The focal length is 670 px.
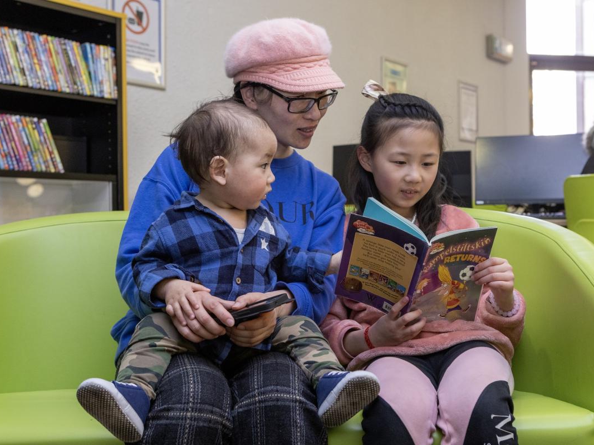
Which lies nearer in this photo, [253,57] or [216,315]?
[216,315]

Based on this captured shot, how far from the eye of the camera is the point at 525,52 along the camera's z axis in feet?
20.5

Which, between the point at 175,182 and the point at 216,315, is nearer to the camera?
the point at 216,315

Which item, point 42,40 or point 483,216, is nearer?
point 483,216

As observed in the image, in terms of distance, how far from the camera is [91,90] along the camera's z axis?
262cm

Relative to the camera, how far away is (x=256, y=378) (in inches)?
44.4

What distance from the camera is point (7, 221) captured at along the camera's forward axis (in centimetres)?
260

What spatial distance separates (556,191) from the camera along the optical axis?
3.98 metres

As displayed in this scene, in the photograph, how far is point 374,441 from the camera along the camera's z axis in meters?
1.12

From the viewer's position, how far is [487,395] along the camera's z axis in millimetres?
1154

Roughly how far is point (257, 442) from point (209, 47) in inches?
107

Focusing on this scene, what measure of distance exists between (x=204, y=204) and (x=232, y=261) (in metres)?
0.14

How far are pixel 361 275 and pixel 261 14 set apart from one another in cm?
276

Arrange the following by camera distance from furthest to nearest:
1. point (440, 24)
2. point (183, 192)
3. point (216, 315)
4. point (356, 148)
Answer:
point (440, 24)
point (356, 148)
point (183, 192)
point (216, 315)

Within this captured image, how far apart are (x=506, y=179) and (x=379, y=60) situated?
1.21 meters

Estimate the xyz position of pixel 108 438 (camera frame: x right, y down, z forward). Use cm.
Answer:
(-31, 35, 109)

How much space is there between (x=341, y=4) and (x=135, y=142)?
183cm

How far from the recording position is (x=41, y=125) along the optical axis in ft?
8.51

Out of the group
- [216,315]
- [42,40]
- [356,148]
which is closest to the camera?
[216,315]

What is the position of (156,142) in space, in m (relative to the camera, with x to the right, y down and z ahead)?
(-0.68, -0.38, 3.21)

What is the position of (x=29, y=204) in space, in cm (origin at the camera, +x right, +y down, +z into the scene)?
(-105, -7, 261)

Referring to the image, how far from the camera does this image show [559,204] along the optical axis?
4.20 meters

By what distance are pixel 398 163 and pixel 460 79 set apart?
4174 millimetres
